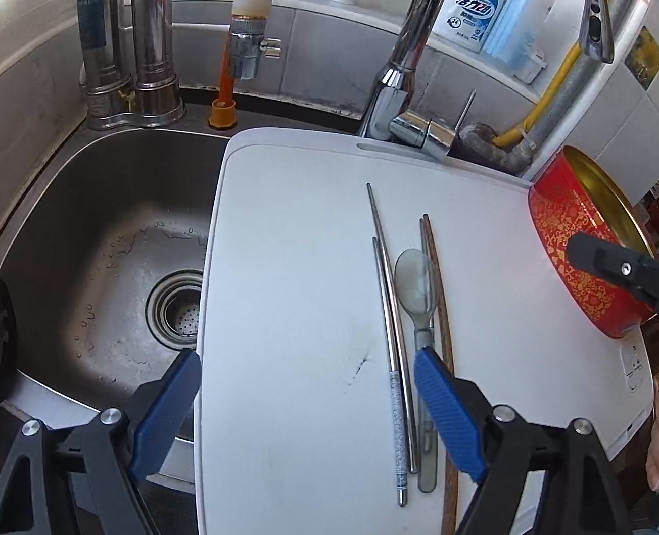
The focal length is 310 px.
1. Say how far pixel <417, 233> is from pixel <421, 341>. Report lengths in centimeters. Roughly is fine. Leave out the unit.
10
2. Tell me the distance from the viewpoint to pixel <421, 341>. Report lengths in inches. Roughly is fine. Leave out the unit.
7
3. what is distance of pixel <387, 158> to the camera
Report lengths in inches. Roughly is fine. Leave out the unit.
12
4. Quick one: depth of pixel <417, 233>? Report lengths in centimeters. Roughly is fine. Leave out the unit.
25
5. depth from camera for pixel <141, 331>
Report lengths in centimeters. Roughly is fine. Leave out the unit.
33
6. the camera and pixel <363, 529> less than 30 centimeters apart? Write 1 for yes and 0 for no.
1
